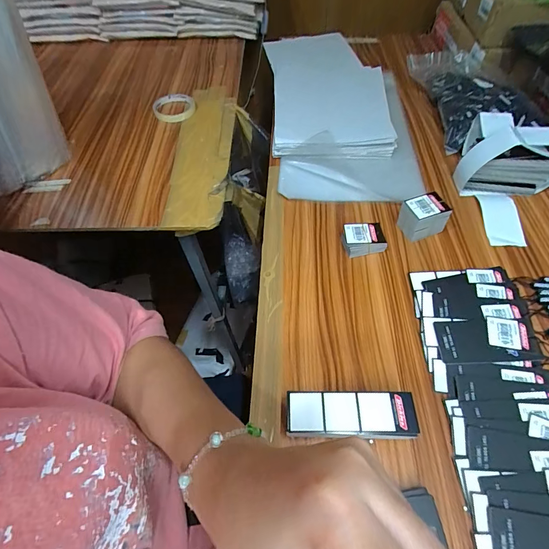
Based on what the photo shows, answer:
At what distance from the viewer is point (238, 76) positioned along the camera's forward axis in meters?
0.814

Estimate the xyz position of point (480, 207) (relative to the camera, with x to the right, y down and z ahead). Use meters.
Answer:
(0.314, -0.102, 0.508)

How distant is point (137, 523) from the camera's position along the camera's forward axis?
22.8 cm

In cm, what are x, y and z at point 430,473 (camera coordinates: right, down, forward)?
(14.7, 18.8, 31.4)

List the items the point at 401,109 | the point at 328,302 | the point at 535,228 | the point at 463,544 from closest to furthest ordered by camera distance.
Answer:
1. the point at 463,544
2. the point at 328,302
3. the point at 535,228
4. the point at 401,109

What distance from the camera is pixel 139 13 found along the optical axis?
0.864 metres

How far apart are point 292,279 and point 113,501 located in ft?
0.994

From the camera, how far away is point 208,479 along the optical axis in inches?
6.77

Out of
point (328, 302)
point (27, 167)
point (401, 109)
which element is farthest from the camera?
point (401, 109)

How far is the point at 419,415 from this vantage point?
0.345 meters

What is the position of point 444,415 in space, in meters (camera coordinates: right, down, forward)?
(0.175, 0.146, 0.343)

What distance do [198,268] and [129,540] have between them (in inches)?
20.05

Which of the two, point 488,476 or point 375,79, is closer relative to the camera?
point 488,476

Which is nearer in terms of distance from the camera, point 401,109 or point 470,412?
point 470,412

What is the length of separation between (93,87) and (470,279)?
932 mm

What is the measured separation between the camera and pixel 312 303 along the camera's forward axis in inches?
16.77

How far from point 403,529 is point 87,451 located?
7.27 inches

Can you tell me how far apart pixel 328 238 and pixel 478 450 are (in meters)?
0.301

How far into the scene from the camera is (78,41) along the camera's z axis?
2.949ft

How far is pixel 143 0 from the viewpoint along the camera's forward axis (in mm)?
838

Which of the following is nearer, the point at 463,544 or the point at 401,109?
the point at 463,544

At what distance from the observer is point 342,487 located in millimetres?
119

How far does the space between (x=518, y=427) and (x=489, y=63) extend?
0.700 metres
